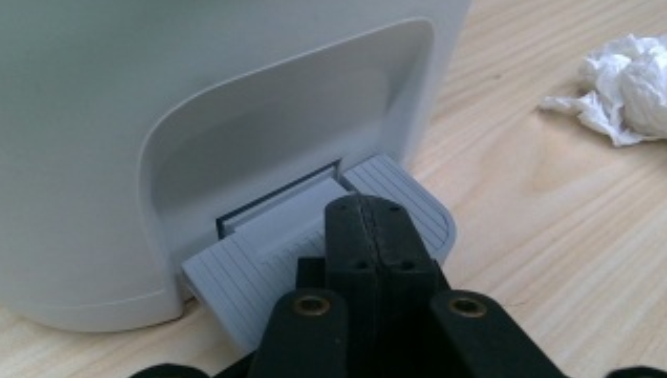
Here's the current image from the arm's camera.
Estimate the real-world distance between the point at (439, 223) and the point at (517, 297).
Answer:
That's roughly 2.0 inches.
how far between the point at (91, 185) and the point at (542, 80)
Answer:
Looks like 8.9 inches.
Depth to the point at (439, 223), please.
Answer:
4.5 inches.
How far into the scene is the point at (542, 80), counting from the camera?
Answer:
That's 9.4 inches.
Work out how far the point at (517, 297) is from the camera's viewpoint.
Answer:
Maybe 5.7 inches.
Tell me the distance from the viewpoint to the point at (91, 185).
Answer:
Maybe 3.2 inches.
